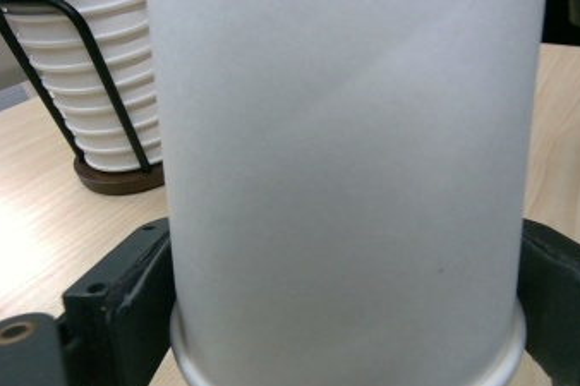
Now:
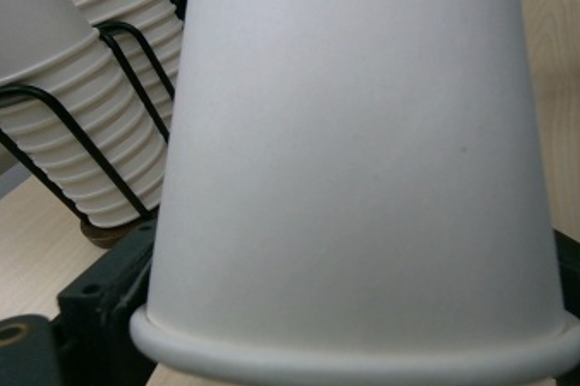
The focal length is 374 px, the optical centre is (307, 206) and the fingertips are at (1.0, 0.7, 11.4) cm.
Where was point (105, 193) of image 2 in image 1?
[110, 134]
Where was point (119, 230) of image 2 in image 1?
[114, 176]
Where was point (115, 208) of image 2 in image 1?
[117, 153]
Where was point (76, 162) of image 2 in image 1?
[88, 94]
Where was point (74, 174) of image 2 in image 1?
[83, 106]
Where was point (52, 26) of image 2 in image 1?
out of view
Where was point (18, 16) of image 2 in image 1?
out of view
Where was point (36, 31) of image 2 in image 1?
out of view
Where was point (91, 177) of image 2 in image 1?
[100, 114]
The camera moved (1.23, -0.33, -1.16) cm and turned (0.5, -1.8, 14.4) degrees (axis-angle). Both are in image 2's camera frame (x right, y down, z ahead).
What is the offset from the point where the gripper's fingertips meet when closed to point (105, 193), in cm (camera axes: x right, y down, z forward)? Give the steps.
Same point in image 1: (110, 134)
Lens distortion: small
With the camera's turn undone = (110, 134) rotated by (-0.5, 1.8, -14.4) degrees = (114, 187)
Disparity in x = 114 - 105 = 9 px, too small to triangulate
Depth ≈ 26.5 cm
Right of the camera = (x - centre x) × depth / focal length = (105 - 307) × 26.5 / 374 = -14.3 cm
Down from the camera = (y - centre y) × depth / focal length = (193 - 206) × 26.5 / 374 = -0.9 cm
From the fingertips = (right, down, depth) - fingertips = (-14.3, -0.9, 26.5) - (1.0, 0.7, 11.4) = (-15.3, -1.6, 15.1) cm
Between the fingers? no
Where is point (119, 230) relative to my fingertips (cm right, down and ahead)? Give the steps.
Same point in image 1: (114, 176)
Lens distortion: small
With the camera's turn undone = (114, 176) rotated by (-0.5, 1.8, -14.4) degrees = (128, 226)
Disparity in x = 128 - 119 = 9 px, too small to triangulate
Depth ≈ 28.4 cm
Right of the camera = (x - centre x) × depth / focal length = (119 - 307) × 28.4 / 374 = -14.3 cm
Down from the camera = (y - centre y) × depth / focal length = (230 - 206) × 28.4 / 374 = 1.8 cm
From the fingertips = (right, down, depth) - fingertips = (-14.3, 1.8, 28.4) - (1.0, 0.7, 11.4) = (-15.3, 1.1, 17.0) cm
Between the fingers? no
